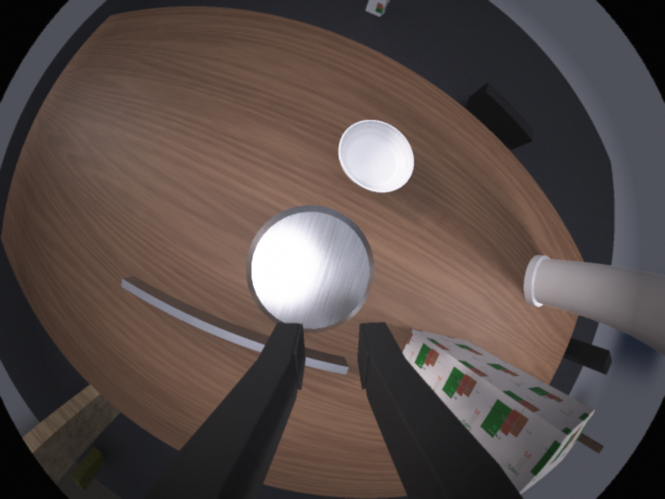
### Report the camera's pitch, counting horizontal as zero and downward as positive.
82°.

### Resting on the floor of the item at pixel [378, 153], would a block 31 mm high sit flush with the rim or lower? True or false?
False.

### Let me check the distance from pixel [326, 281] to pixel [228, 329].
151 mm.

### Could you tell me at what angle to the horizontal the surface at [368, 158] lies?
0°.

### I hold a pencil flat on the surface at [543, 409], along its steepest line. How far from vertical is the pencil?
0°.

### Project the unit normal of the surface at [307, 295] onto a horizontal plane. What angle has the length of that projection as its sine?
0°.

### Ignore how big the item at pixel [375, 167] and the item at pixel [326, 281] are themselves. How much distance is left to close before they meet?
53 mm.

